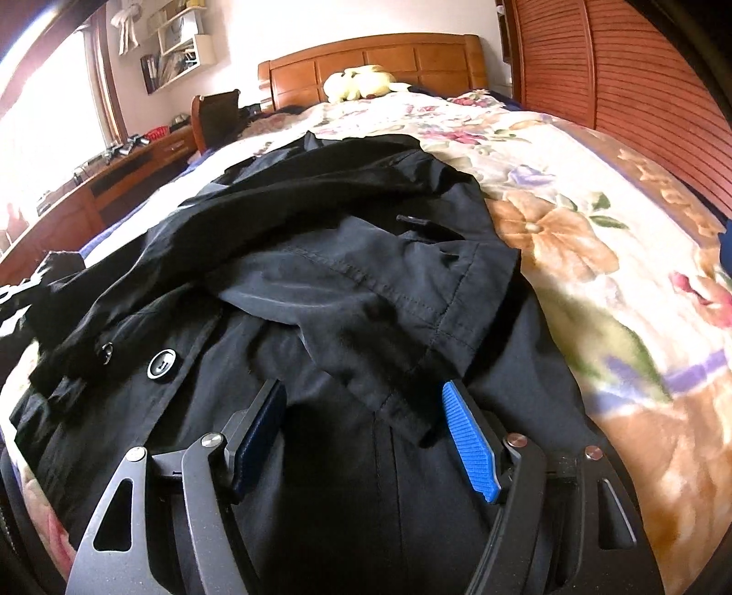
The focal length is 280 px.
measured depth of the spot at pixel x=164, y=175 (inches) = 47.9
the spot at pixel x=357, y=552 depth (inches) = 2.6
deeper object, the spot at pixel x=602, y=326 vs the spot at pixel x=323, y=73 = spot at pixel x=323, y=73
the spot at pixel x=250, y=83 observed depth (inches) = 52.3
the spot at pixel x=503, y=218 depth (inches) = 8.3
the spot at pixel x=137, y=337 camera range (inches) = 5.3
